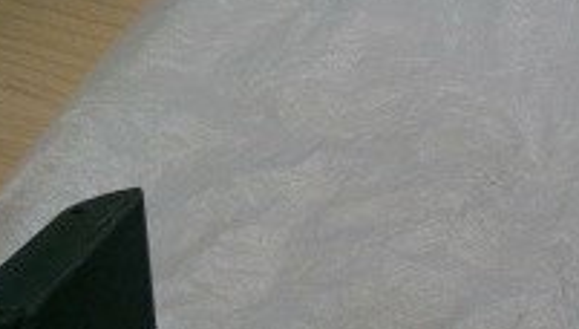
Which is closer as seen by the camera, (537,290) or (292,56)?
(537,290)

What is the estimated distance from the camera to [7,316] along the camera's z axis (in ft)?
0.212

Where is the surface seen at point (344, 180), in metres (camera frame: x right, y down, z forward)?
(0.015, 0.004, 0.165)

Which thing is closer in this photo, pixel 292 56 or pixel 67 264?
pixel 67 264

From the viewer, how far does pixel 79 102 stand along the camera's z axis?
0.648 ft

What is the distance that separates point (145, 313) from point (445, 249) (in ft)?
0.259

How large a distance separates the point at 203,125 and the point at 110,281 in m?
0.102

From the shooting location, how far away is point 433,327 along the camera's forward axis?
0.451ft

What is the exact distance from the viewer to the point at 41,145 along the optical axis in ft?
0.617

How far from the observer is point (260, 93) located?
7.41 inches

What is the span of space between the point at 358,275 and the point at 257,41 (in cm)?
8.9

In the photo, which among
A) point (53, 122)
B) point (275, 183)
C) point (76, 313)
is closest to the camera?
point (76, 313)

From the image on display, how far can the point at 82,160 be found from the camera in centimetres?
18.2

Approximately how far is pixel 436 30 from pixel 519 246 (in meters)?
0.079

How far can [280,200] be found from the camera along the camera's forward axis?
0.164 m

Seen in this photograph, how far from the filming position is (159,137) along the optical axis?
0.602 ft

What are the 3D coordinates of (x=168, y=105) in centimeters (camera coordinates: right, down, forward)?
(-3.6, -1.7, 19.1)

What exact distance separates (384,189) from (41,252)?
0.325ft

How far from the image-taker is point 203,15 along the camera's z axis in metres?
0.214

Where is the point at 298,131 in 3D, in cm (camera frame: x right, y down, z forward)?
(0.3, -0.9, 17.7)

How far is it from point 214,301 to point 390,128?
0.219 ft

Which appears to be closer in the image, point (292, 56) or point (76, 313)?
point (76, 313)

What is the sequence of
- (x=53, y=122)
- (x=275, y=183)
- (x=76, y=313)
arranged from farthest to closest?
(x=53, y=122) > (x=275, y=183) > (x=76, y=313)
